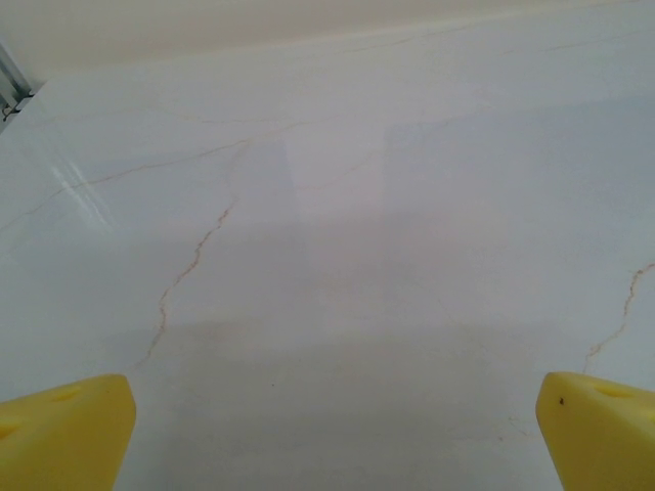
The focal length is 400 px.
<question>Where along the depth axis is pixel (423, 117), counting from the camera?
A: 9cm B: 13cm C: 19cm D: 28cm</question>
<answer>D</answer>
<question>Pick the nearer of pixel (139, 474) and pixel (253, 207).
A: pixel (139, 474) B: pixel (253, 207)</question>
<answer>A</answer>
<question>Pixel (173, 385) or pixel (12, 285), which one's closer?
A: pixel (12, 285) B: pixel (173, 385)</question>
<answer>B</answer>
